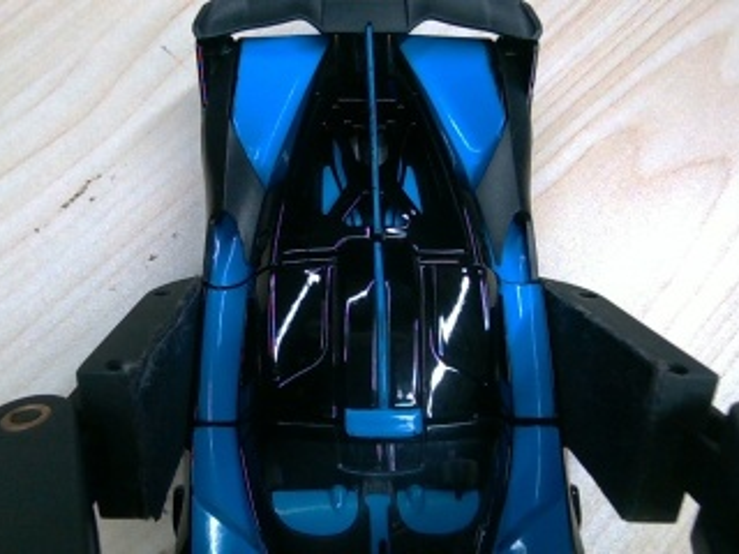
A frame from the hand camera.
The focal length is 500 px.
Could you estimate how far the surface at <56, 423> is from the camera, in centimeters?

5.7 cm

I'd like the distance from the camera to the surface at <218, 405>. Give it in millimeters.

76 mm

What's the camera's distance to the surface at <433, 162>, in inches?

3.4 in

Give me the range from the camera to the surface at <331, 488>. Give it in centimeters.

7.7 cm

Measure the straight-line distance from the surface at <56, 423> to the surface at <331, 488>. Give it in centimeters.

4.0 cm

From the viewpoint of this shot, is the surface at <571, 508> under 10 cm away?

yes

